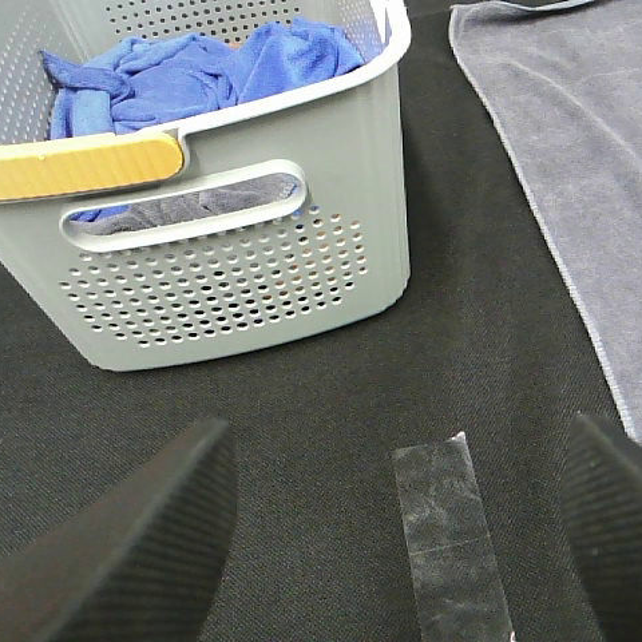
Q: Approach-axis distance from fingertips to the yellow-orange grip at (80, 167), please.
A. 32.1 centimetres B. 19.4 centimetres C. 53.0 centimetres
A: B.
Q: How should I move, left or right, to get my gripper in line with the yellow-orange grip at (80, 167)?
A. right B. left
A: B.
